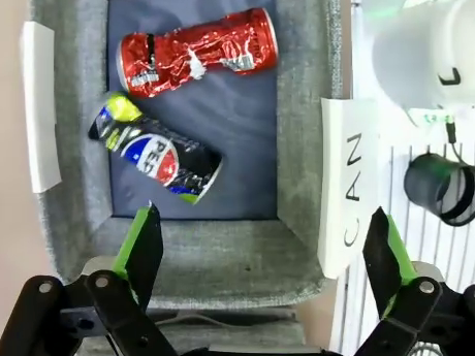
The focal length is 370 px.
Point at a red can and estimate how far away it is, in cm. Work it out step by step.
Location: (156, 64)
Endpoints: (119, 69), (274, 37)
Span in the image = sqrt((274 - 119)^2 + (69 - 37)^2) = 158 px
Physical span: about 12.7 cm
Distance from the camera = focal length * physical span / span in the image = 370 * 12.7 / 158 = 29.7 cm
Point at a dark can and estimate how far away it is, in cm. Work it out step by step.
Location: (177, 160)
Endpoints: (98, 112), (212, 183)
Span in the image = sqrt((212 - 98)^2 + (183 - 112)^2) = 134 px
Physical span: about 10.9 cm
Distance from the camera = focal length * physical span / span in the image = 370 * 10.9 / 134 = 30.1 cm
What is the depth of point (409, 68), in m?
0.397
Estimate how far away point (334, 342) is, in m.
0.526
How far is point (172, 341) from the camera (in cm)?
29.8
